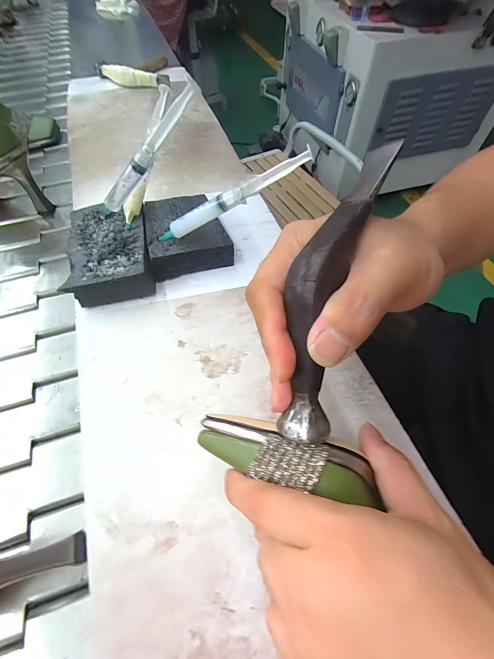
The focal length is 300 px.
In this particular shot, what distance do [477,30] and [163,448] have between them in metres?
1.60

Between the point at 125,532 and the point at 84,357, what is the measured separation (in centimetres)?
15.4

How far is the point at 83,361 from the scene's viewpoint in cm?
28.2

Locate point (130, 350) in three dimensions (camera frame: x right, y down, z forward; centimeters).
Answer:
(-11.1, 2.0, 28.5)

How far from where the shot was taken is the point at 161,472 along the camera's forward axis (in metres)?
0.23

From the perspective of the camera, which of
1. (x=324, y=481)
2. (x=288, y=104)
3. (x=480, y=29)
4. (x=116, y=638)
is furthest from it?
(x=288, y=104)

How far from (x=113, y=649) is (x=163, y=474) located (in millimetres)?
96

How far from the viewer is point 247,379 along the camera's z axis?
268 millimetres

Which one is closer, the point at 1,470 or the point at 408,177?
the point at 1,470

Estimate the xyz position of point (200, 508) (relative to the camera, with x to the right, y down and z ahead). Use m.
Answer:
(-0.034, 0.130, 0.216)

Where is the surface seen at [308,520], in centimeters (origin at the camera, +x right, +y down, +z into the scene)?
(2.7, 8.5, 13.2)

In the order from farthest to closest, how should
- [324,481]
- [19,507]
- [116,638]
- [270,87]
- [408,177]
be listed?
[270,87] > [408,177] > [19,507] > [116,638] > [324,481]

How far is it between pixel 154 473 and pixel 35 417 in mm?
166

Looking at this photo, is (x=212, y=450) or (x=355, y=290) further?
(x=212, y=450)

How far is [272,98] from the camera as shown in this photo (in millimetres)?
2072

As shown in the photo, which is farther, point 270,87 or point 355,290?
point 270,87

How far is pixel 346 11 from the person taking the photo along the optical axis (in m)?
1.15

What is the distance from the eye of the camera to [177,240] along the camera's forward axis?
31.4cm

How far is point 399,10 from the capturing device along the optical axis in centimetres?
101.9

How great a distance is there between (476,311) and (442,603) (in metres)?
0.47

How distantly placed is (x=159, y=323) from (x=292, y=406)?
0.18m

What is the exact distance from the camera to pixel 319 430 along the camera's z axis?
160 millimetres

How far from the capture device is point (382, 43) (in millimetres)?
979
